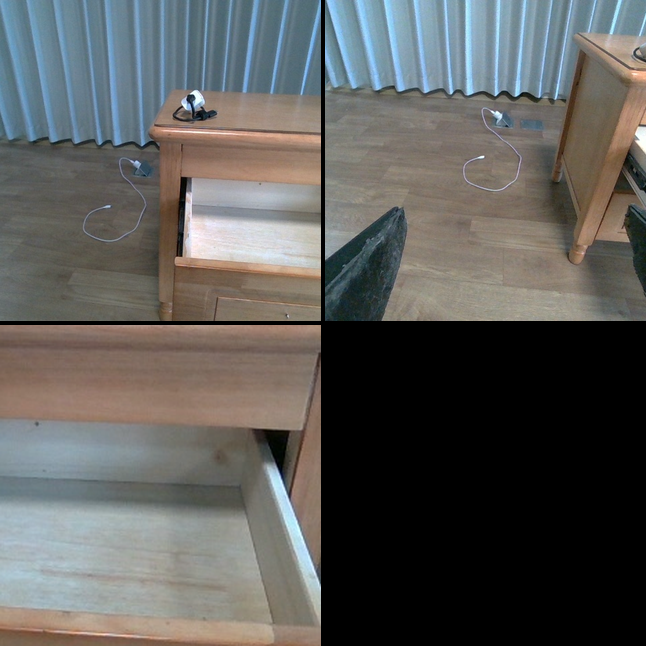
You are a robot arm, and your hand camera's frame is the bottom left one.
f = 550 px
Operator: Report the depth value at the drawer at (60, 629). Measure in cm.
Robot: 25.3 cm, roughly.
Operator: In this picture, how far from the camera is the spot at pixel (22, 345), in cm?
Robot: Its depth is about 37.4 cm.
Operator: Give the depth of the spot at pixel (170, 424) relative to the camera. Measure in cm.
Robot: 41.8 cm.
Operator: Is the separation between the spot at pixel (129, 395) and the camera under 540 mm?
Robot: yep
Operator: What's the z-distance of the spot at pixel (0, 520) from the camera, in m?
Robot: About 0.476 m from the camera.
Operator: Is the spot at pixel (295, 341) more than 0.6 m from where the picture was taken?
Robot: nope
